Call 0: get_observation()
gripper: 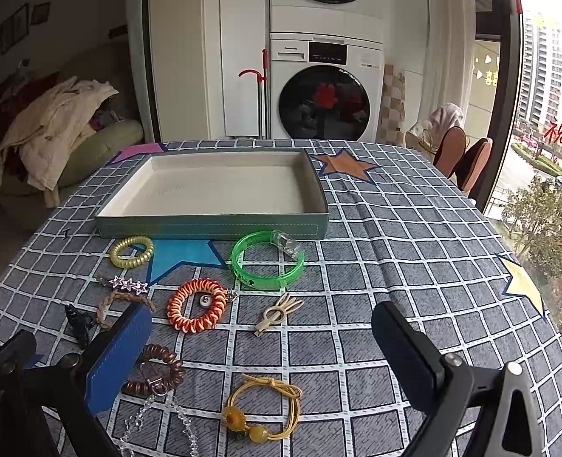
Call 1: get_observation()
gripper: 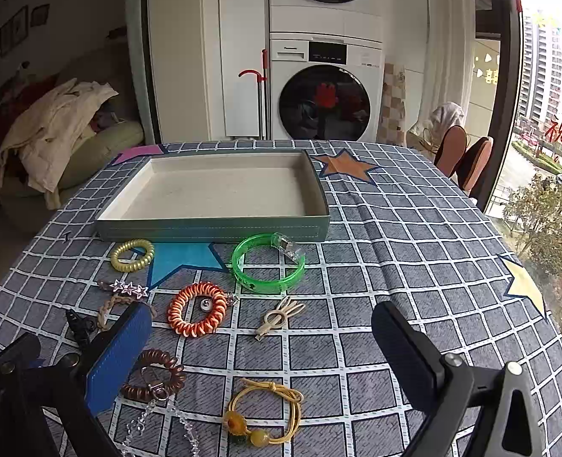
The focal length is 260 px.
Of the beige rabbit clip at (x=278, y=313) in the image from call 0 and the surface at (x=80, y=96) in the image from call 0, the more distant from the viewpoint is the surface at (x=80, y=96) in the image from call 0.
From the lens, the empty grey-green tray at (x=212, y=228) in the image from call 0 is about 289 mm away.
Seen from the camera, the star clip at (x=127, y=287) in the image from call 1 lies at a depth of 230 mm.
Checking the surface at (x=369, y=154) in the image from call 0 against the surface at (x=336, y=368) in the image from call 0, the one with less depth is the surface at (x=336, y=368) in the image from call 0.
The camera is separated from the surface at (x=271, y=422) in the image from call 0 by 146 mm.
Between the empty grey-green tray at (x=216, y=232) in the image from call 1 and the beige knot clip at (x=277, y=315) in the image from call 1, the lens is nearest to the beige knot clip.
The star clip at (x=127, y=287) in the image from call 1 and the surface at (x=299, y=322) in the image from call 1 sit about 175 mm from each other.
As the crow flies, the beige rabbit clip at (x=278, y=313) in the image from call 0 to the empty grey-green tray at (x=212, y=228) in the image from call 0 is 126 mm.
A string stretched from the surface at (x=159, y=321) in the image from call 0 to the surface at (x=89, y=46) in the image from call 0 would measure 2469 mm.
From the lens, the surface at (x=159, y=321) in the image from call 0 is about 207 mm away.
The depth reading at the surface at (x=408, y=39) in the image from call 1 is 1108 mm.
